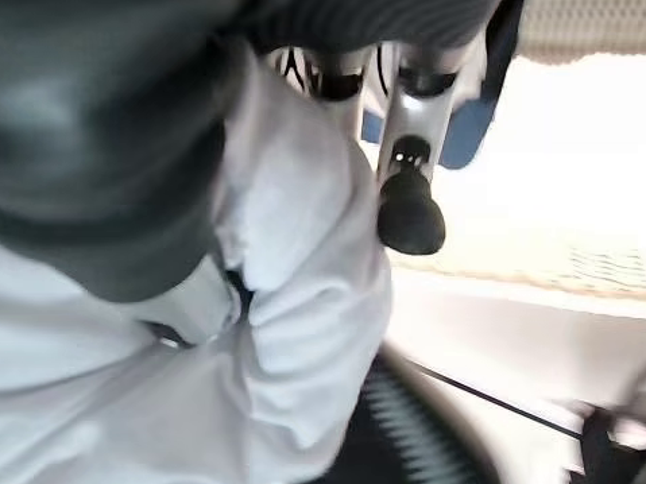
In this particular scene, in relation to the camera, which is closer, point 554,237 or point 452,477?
point 452,477

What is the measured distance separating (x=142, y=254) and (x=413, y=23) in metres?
0.061

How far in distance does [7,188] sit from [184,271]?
3.3cm

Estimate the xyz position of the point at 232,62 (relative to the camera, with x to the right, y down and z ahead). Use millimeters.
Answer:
(-15, -29, 72)

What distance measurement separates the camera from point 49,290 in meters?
0.080

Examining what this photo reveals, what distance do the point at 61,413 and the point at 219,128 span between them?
0.070 metres

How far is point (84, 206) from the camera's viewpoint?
2.38 inches

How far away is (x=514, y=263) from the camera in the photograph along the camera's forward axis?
18.20 inches

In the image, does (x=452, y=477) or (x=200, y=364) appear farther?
(x=452, y=477)

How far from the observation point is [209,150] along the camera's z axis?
0.070 meters

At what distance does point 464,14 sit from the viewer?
0.080 metres

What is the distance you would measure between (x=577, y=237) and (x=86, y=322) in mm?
448

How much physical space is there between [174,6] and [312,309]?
64 mm

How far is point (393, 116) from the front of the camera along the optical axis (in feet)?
0.481

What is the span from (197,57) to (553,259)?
461mm

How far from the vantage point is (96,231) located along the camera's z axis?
66 millimetres

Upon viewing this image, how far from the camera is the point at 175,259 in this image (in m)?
0.077

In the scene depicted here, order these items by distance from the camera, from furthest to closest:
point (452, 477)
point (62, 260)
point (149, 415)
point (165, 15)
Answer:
point (452, 477)
point (149, 415)
point (62, 260)
point (165, 15)

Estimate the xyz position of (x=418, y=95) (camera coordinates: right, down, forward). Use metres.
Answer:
(0.027, -0.042, 0.135)

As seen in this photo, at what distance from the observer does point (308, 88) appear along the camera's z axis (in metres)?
0.143

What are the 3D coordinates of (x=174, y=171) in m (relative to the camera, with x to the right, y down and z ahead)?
(-0.023, -0.011, 0.065)

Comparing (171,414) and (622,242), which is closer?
(171,414)

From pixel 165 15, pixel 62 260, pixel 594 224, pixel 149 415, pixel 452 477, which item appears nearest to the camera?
pixel 165 15
